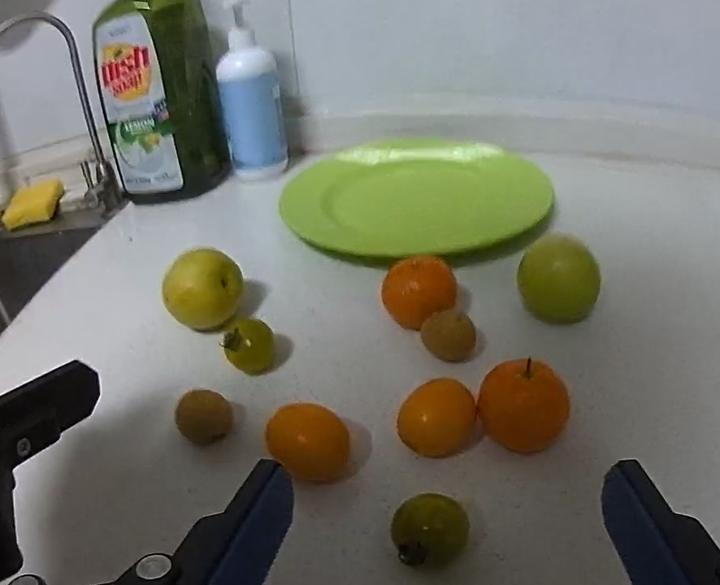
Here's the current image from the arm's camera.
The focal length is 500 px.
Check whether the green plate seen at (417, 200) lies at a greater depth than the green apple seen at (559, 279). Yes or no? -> yes
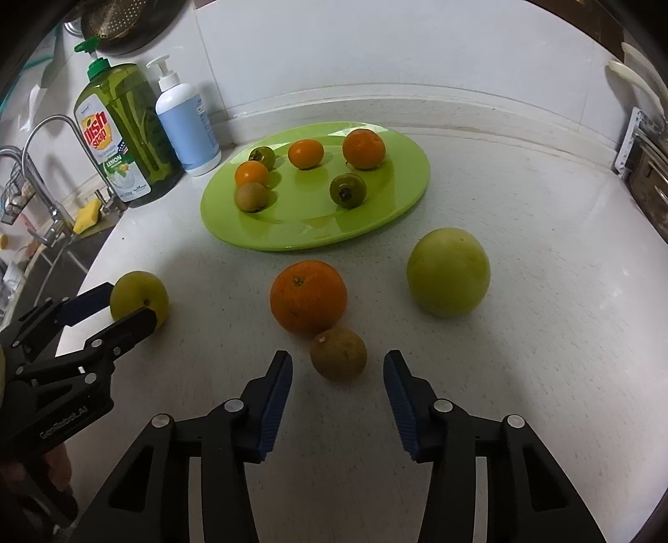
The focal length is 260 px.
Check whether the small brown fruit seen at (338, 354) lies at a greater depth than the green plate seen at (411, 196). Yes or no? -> no
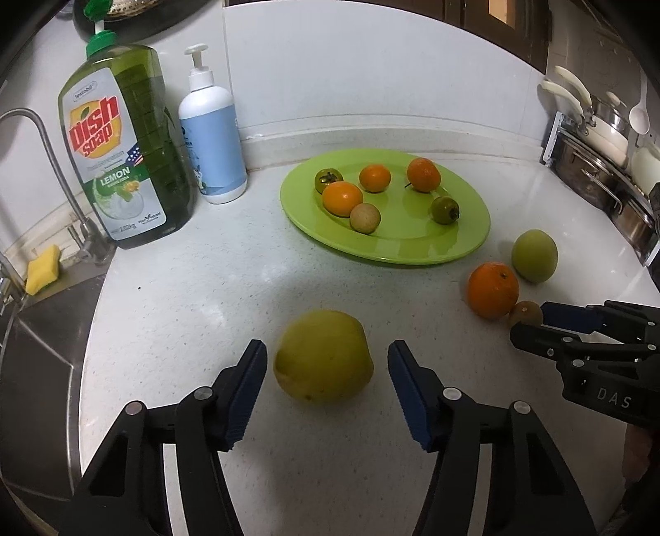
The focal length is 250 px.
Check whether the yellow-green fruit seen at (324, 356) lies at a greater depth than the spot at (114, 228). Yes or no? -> no
